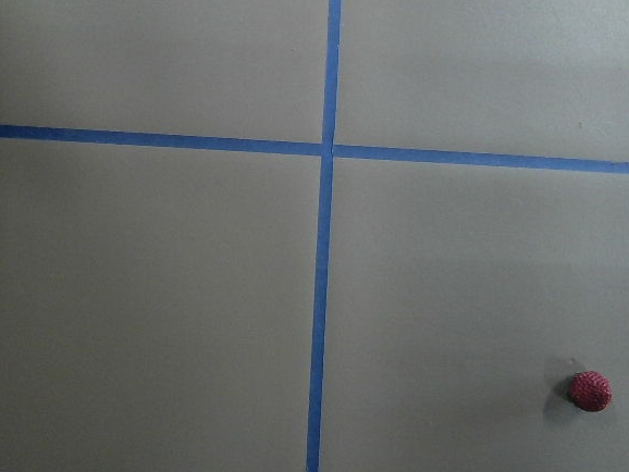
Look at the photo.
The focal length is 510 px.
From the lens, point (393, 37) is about 40.6 centimetres away.
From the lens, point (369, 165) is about 40.2 centimetres away.
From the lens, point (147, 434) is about 38.9 centimetres away.
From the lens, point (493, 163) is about 40.7 centimetres away.
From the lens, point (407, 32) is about 40.7 centimetres away.
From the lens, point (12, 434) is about 38.4 centimetres away.
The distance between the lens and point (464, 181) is 40.5 centimetres.
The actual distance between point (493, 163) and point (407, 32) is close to 12.6 centimetres.
